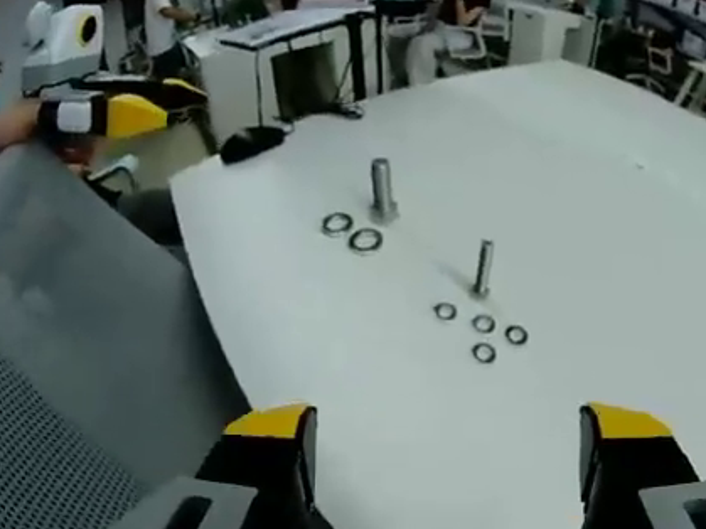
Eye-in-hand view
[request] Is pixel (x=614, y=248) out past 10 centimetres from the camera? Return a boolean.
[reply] true
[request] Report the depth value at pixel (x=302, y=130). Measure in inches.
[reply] 23.2 inches
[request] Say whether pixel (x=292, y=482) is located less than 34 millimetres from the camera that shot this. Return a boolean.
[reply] false
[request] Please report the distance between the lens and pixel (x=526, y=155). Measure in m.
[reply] 0.453 metres
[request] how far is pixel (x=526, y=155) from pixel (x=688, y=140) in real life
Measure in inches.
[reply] 18.4 inches
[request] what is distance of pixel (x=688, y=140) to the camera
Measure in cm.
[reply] 47.6 centimetres
